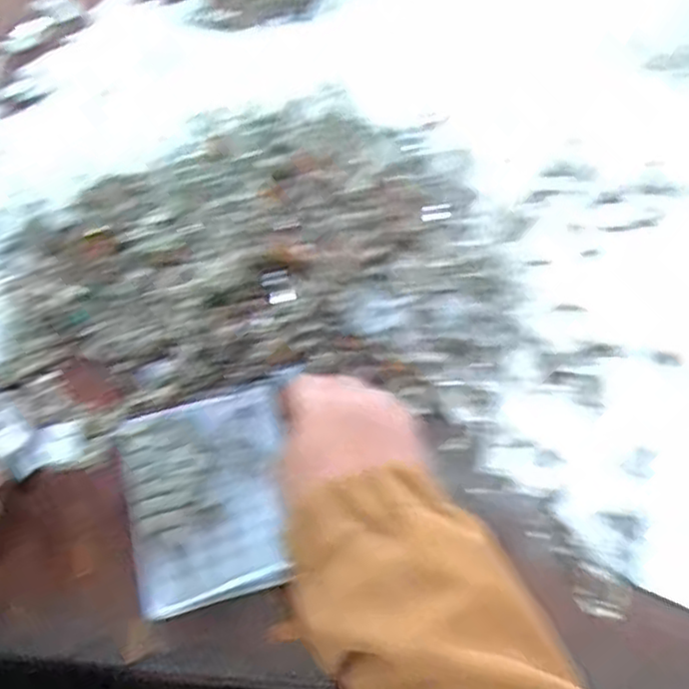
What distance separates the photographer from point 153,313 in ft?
1.600

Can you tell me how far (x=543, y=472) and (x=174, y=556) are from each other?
22.1 centimetres

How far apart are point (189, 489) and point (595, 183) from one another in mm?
423

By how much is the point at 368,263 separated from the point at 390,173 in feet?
0.222

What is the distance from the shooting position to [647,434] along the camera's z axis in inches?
18.52

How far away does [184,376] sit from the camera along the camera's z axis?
48.9 cm

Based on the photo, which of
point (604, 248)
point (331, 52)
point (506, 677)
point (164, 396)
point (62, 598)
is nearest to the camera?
point (506, 677)

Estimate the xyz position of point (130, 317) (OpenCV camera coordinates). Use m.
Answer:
(-0.143, -0.018, 0.502)

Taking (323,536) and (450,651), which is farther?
(323,536)

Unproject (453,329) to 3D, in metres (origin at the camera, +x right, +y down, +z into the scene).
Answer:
(0.073, -0.010, 0.501)

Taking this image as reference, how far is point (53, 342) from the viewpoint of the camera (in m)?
0.508

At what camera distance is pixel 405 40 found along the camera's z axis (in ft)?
3.049

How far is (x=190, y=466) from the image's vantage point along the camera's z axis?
17.93 inches

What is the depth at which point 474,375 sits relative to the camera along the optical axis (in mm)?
487

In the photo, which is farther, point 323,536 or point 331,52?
point 331,52

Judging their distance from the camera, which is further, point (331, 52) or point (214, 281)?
point (331, 52)

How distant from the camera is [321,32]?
0.842 metres

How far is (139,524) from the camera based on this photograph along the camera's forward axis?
0.436 meters

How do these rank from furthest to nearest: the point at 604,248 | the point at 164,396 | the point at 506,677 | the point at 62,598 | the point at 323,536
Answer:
the point at 604,248, the point at 164,396, the point at 62,598, the point at 323,536, the point at 506,677

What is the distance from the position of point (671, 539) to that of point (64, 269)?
1.391 feet

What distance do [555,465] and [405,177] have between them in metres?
0.213

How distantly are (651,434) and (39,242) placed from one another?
445 millimetres

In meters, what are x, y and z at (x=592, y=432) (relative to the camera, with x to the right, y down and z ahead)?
(0.156, 0.055, 0.472)
